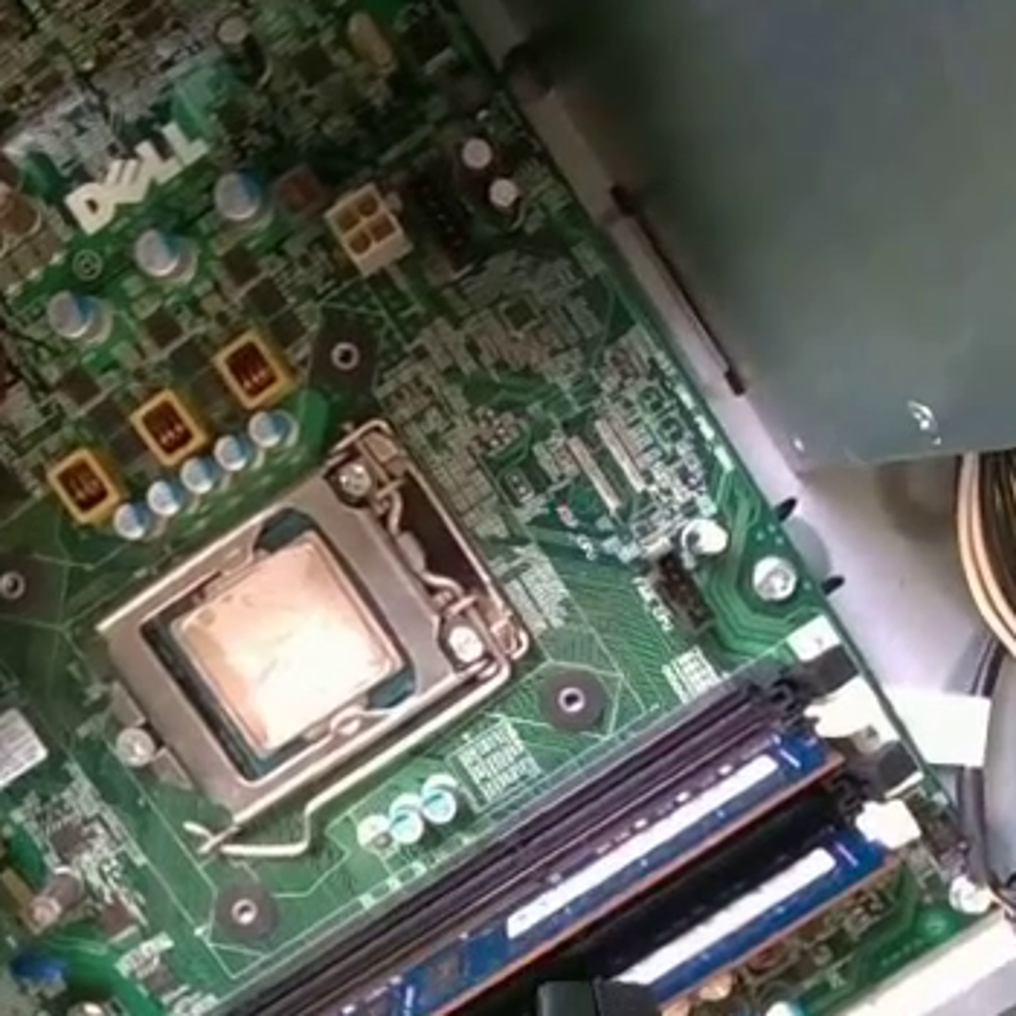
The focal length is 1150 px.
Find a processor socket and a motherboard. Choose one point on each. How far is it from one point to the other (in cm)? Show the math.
Processor socket: at (341, 625), depth: about 20.8 cm
Motherboard: at (193, 590), depth: about 20.8 cm
Gap in the image plane: about 2.8 cm
Depth gap = 20.8 - 20.8 = 0.0 cm
Distance = sqrt(gap in the image plane^2 + depth gap^2) = sqrt(2.8^2 + 0.0^2) = 2.8 cm
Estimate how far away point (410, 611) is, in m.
0.21
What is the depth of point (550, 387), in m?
0.21
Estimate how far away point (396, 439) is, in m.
0.20
